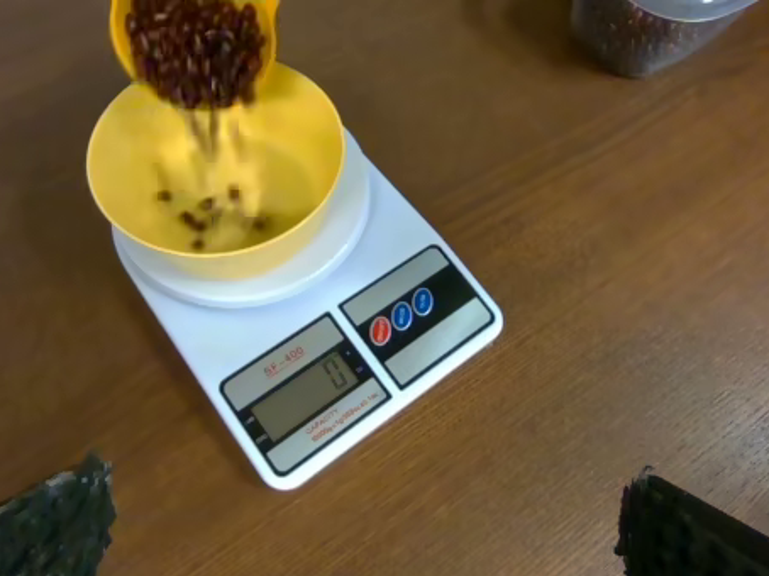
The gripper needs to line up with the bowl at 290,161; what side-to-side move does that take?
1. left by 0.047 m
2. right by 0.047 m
1
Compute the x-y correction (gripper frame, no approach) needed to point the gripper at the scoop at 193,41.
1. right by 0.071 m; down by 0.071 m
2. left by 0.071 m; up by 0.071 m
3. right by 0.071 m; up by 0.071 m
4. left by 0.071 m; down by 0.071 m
2
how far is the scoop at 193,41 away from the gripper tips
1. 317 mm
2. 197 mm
2
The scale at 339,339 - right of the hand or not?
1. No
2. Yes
1
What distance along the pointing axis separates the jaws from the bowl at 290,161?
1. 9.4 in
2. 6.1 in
1
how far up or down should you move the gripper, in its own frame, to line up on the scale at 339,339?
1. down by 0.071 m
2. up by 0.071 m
1
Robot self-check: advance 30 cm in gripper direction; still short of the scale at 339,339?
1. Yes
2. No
2
